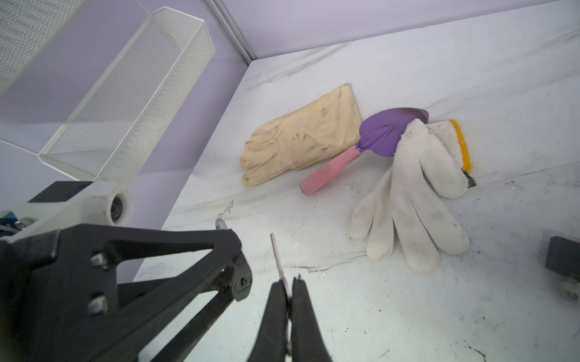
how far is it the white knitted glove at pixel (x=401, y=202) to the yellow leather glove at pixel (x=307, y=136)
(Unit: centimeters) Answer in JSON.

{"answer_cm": 19.3}

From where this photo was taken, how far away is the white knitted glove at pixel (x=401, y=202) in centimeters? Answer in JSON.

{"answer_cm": 24.6}

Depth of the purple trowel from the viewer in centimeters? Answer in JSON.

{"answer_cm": 29.2}

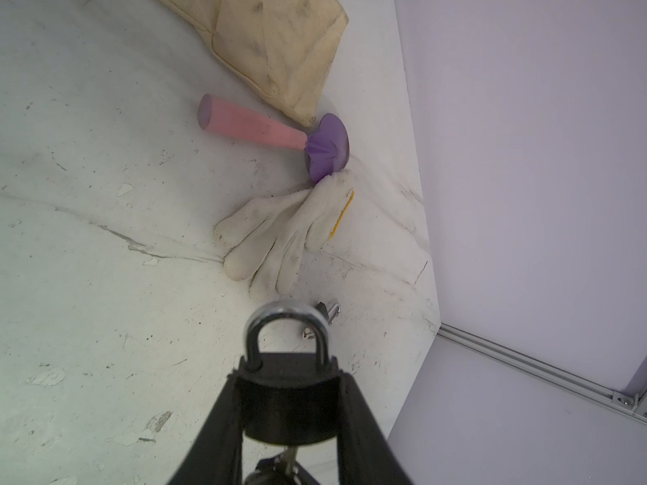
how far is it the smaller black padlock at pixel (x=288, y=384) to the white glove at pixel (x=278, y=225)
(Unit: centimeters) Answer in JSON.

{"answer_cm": 21.3}

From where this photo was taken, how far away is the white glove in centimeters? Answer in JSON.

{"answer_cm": 28.8}

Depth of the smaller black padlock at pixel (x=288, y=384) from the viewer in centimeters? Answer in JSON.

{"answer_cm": 8.2}

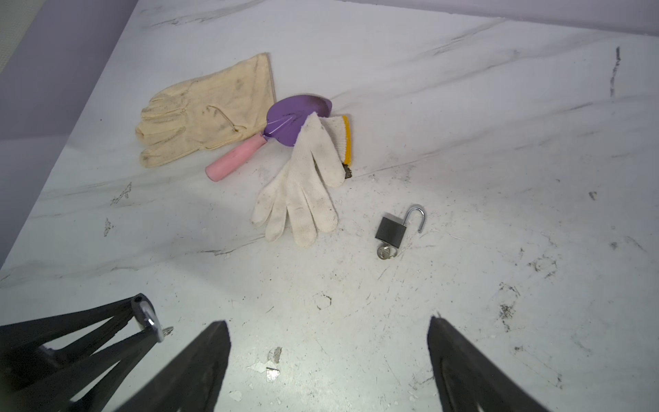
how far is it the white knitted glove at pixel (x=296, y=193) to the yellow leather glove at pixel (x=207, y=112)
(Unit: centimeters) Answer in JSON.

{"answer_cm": 21.2}

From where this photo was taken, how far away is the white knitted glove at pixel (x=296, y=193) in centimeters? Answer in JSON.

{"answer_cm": 31.9}

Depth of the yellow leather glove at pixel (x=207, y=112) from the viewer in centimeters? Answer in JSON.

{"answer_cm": 38.3}

